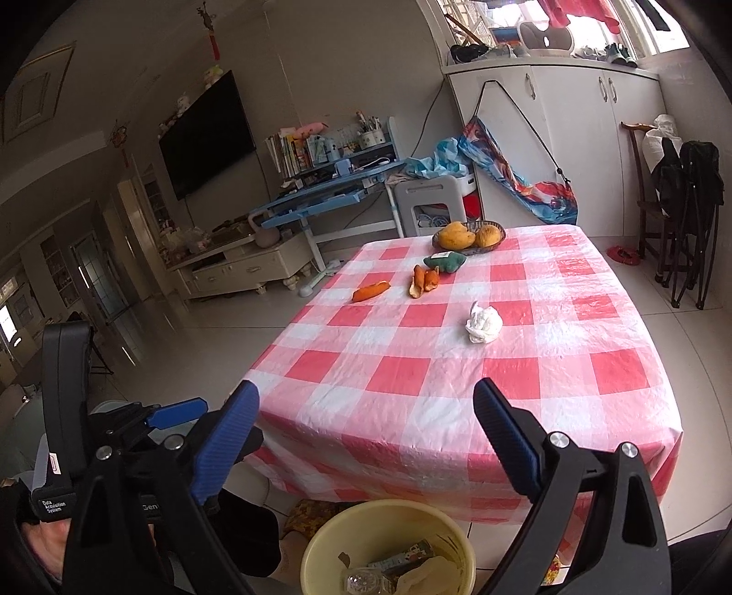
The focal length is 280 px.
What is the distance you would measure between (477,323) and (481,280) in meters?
0.128

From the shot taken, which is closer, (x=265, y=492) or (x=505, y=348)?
(x=505, y=348)

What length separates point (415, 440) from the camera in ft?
0.676

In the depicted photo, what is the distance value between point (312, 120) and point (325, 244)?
848 mm

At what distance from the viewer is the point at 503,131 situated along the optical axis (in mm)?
959

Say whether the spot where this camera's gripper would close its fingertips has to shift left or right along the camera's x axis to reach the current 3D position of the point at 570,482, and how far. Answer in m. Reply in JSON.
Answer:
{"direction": "right", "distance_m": 0.053}

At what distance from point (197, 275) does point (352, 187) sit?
173.3cm

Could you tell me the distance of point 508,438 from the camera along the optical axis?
3.03 inches

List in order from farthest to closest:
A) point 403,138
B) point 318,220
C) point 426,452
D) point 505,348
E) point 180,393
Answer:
point 318,220, point 403,138, point 180,393, point 505,348, point 426,452

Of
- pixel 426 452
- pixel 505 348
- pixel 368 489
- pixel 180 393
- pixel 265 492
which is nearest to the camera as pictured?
pixel 426 452

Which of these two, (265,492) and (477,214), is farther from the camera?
(477,214)

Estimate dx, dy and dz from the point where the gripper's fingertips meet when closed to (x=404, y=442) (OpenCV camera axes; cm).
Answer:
(3.0, 7.3, 7.9)

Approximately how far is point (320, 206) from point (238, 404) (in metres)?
1.201

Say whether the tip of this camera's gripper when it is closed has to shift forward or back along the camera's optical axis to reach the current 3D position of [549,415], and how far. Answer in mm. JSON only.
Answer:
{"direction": "forward", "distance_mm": 48}

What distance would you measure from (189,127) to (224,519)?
261.5cm

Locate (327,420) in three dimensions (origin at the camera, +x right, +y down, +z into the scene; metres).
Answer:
(-0.037, 0.107, 0.251)

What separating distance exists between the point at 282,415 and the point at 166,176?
3.124 metres

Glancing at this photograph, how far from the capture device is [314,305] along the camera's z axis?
473 mm

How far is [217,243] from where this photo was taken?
1979 millimetres

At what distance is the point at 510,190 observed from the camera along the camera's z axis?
105.9 cm

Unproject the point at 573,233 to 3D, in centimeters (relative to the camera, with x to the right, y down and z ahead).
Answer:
(39.6, -14.1, 41.6)

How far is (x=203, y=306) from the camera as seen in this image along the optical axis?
7.219 ft

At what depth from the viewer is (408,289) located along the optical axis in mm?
436

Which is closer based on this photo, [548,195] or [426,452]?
[426,452]

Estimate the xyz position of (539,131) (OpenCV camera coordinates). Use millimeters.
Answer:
(766, -778, 886)

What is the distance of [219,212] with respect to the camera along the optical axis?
2141mm

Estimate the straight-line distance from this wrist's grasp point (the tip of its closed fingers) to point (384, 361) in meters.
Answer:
0.180
